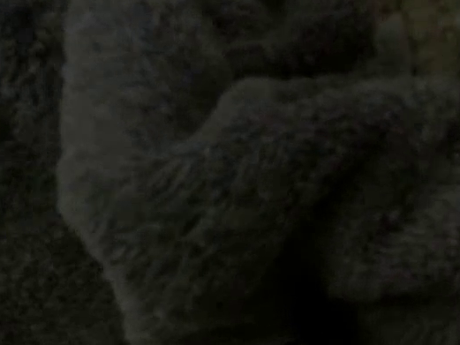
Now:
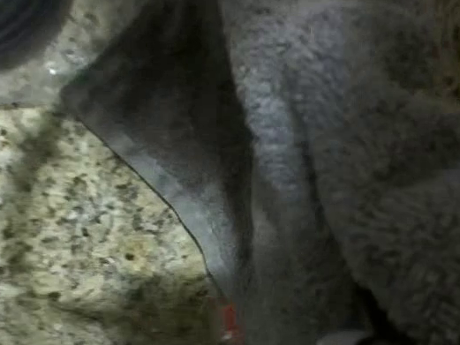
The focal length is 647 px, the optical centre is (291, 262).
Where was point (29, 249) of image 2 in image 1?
out of view
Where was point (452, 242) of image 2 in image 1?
moved
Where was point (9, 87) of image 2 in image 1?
out of view
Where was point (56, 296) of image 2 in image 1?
out of view
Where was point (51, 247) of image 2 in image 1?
out of view
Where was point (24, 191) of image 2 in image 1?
out of view
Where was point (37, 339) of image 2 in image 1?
out of view
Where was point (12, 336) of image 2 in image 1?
out of view
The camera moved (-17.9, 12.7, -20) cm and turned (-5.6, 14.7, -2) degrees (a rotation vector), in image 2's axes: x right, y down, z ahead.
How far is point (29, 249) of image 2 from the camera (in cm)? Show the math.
Same point in image 1: out of view, so can't triangulate
Depth by eye ~ 42.0 cm
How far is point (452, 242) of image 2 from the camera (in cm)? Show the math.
Same point in image 1: it moved, so can't triangulate
Depth by eye ~ 13.2 cm
